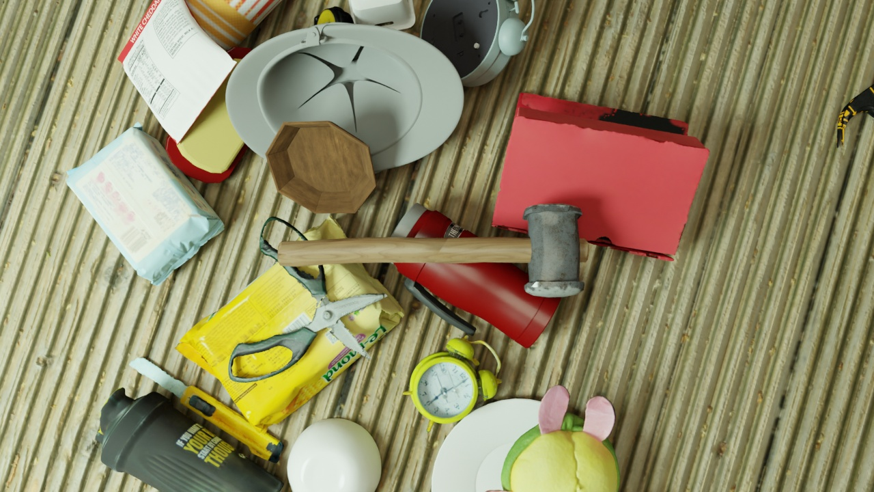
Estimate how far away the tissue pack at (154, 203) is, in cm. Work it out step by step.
Edge pixels: (101, 150), (189, 259)
Physical size across the line of sight ≈ 17.3 cm
Size in the image = √((189 - 101)² + (259 - 150)²) = 140 px
Focal length ≈ 630 px
Depth = focal length × physical size / size in the image = 630 × 17.3 / 140 = 77.8 cm
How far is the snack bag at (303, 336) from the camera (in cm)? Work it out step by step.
Edge pixels: (228, 394), (379, 281)
Physical size across the line of sight ≈ 22.5 cm
Size in the image = √((379 - 228)² + (394 - 281)²) = 189 px
Depth = focal length × physical size / size in the image = 630 × 22.5 / 189 = 75.0 cm
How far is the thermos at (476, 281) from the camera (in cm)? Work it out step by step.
Edge pixels: (395, 228), (547, 326)
Physical size across the line of sight ≈ 21.2 cm
Size in the image = √((547 - 395)² + (326 - 228)²) = 181 px
Depth = focal length × physical size / size in the image = 630 × 21.2 / 181 = 73.8 cm
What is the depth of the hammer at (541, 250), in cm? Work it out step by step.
Edge pixels: (278, 250), (588, 252)
Physical size across the line of sight ≈ 33.0 cm
Size in the image = √((588 - 278)² + (252 - 250)²) = 310 px
Depth = focal length × physical size / size in the image = 630 × 33.0 / 310 = 67.1 cm
